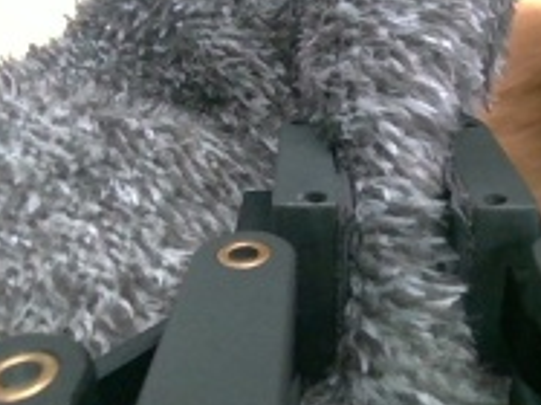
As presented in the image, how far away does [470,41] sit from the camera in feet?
0.330

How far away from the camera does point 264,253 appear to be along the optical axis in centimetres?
7.8

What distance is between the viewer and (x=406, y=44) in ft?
0.322

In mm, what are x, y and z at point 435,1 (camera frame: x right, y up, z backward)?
(27, 33, -100)

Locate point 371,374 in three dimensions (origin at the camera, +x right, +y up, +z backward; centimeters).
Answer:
(1.3, -2.2, -8.1)

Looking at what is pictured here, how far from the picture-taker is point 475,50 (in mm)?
102

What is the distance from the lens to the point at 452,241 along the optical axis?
9.0cm

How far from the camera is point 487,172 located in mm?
90

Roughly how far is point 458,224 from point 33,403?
2.25 inches

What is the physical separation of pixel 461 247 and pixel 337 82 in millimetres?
33

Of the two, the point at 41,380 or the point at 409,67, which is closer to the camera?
the point at 41,380

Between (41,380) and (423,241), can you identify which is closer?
(41,380)

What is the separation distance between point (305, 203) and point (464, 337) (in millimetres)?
28

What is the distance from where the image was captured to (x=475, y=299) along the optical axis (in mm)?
84

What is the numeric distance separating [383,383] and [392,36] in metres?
0.054

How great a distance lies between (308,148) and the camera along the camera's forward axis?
0.098m

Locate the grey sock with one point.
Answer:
(85, 154)
